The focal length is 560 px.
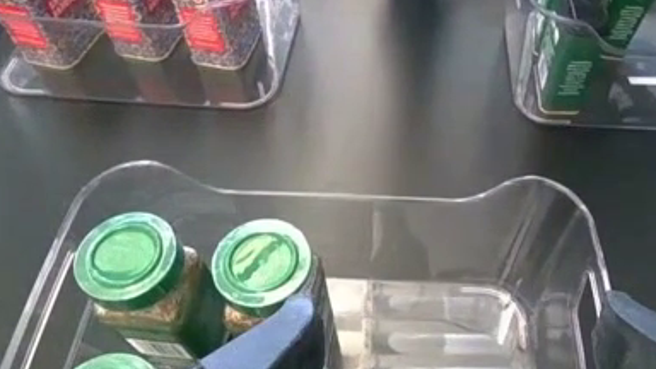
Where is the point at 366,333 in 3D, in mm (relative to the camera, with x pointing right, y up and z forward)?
(24, -94, 341)

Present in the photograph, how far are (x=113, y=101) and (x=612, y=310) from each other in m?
0.46

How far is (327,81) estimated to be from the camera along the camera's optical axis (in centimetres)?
48.0

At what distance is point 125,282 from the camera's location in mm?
248

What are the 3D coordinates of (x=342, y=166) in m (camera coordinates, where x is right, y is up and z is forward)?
(0.012, 0.013, 0.423)

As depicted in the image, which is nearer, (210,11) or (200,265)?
(200,265)

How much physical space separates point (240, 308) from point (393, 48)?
0.33 metres

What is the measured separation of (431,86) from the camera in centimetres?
46.9

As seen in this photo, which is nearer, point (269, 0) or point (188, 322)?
point (188, 322)

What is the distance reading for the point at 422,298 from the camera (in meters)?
0.35

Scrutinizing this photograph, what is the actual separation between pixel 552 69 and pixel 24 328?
361 millimetres

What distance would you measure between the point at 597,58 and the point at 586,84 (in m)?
0.02

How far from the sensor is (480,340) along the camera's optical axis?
33.0 centimetres

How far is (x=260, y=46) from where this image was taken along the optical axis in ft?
1.43

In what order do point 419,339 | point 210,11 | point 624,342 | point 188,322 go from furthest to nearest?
point 210,11, point 419,339, point 188,322, point 624,342

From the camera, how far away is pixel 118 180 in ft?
0.96

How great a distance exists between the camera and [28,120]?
47.6 cm

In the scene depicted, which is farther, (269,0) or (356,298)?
(269,0)

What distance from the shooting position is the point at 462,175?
41.0 centimetres

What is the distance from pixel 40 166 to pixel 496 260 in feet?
1.12

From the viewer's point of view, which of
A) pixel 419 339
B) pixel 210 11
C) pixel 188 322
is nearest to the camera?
pixel 188 322

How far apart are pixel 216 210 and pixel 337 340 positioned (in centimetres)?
10.7

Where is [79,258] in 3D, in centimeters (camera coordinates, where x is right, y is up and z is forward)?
(-10.8, -3.3, 25.8)
